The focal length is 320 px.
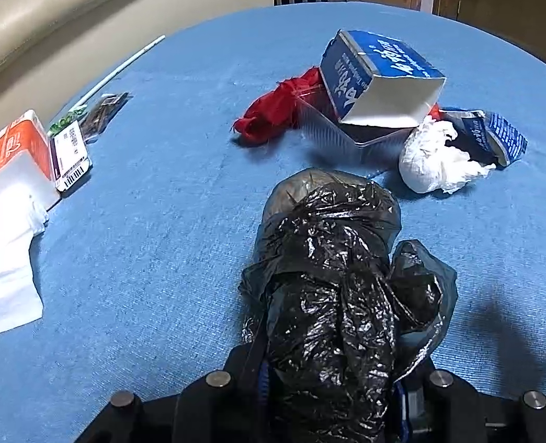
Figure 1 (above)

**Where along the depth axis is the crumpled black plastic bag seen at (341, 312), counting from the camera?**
approx. 86 mm

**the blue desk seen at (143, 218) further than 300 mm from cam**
nope

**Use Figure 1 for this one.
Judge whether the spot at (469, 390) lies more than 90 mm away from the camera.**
nope

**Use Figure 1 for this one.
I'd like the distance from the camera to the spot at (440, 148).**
approx. 190 mm

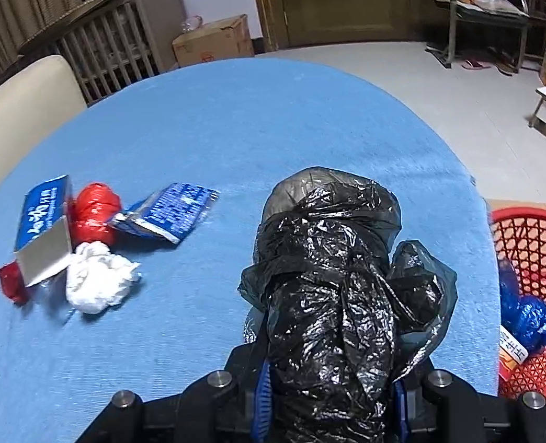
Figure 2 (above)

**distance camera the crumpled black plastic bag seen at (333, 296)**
approx. 91 mm

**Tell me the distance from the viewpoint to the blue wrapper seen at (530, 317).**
approx. 250 mm

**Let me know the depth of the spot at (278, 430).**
approx. 79 mm

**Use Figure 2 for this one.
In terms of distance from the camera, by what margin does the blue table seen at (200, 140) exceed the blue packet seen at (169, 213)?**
approx. 112 mm

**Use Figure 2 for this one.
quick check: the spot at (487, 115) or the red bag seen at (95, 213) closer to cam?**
the red bag seen at (95, 213)

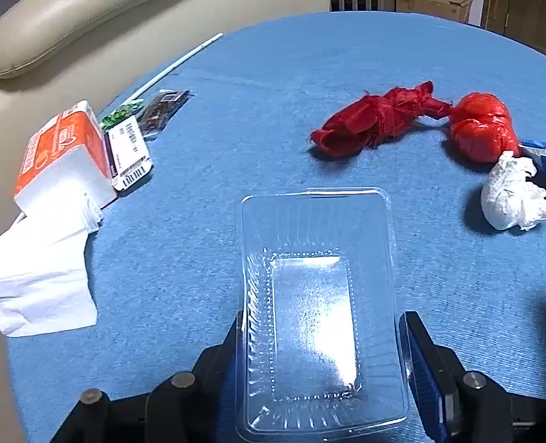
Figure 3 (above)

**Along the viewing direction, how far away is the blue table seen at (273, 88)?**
approx. 363 mm

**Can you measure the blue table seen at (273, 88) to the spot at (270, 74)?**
approx. 43 mm

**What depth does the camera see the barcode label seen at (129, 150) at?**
approx. 304 mm

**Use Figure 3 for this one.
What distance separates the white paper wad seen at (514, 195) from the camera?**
approx. 163 mm

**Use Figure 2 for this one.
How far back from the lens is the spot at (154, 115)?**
approx. 472 mm

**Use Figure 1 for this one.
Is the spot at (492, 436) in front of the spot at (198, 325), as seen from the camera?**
yep

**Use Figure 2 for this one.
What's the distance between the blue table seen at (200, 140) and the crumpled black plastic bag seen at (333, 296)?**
approx. 327 mm

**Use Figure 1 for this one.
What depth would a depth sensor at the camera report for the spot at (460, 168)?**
approx. 192 mm

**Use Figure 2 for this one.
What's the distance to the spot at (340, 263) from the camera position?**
approx. 98 mm

